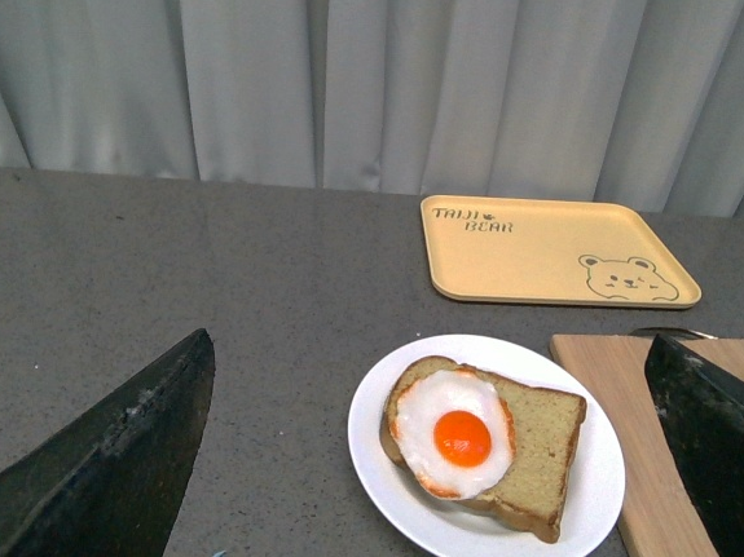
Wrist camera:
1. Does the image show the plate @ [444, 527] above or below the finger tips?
below
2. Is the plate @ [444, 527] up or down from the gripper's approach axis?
down
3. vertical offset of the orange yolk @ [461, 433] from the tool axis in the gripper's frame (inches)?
8.3in down
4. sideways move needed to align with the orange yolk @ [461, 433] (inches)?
1.8in to the right
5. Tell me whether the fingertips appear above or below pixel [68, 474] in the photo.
above
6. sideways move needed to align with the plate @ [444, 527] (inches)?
1.3in to the right
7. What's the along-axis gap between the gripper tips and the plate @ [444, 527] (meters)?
0.117m
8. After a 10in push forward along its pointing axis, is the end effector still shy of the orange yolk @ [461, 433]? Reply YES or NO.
NO
